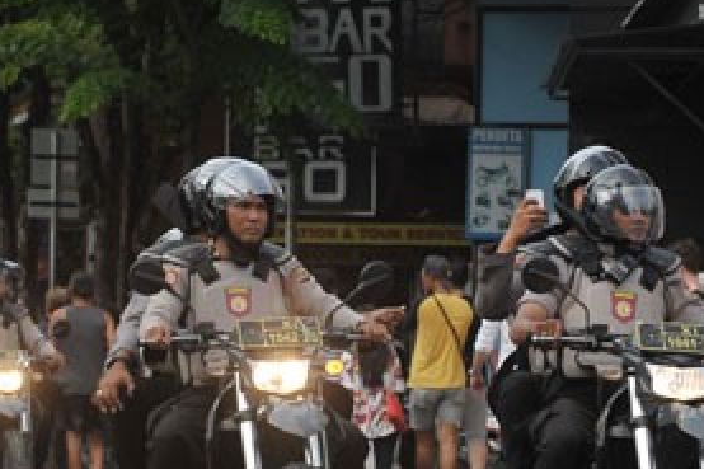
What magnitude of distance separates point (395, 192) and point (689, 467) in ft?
96.4

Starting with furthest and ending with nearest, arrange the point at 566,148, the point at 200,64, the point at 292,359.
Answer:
the point at 566,148
the point at 200,64
the point at 292,359

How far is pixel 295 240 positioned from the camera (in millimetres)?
38665

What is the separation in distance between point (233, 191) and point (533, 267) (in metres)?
1.39

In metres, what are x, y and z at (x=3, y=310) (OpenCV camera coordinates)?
(-2.25, 0.49, 21.08)

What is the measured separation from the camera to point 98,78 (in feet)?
96.1

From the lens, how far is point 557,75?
3046 centimetres

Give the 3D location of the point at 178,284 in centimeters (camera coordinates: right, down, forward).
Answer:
(-64, 18, 1215)

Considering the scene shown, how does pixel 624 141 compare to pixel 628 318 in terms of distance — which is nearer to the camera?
pixel 628 318

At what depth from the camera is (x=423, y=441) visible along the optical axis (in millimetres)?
23506

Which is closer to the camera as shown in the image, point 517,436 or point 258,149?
point 517,436

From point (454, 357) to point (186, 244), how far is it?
33.6 feet

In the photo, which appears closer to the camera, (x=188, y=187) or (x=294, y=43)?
(x=188, y=187)

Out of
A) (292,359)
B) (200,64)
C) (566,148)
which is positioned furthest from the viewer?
(566,148)

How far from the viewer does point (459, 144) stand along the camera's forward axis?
1619 inches

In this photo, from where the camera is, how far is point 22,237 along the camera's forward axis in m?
36.6

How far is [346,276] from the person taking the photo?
41598 mm

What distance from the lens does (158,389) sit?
14.0 metres

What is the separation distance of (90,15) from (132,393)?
1714cm

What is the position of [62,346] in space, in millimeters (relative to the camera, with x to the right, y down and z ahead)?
(-2294, 887, 25944)

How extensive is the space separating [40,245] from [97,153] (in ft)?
51.8

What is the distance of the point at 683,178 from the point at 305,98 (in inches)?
208

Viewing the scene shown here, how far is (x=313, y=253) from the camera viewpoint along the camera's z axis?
4123 centimetres
